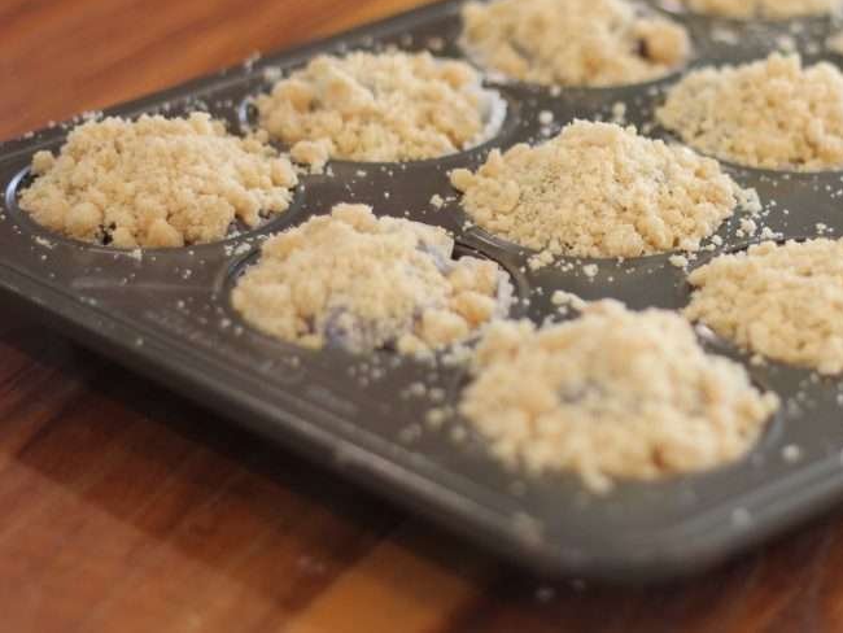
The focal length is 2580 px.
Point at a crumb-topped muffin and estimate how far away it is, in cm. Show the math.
Pixel: (612, 397)
Opposite edges: (468, 387), (774, 410)
Apparent size = sqrt((774 - 468)^2 + (410 - 387)^2) = 307 px
Physical size ≈ 7.0 cm
Distance from the camera = focal length * physical size / apparent size = 2580 * 7.0 / 307 = 58.8 cm
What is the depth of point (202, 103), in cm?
74.0
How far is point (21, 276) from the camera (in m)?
0.637
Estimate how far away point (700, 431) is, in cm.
57.9
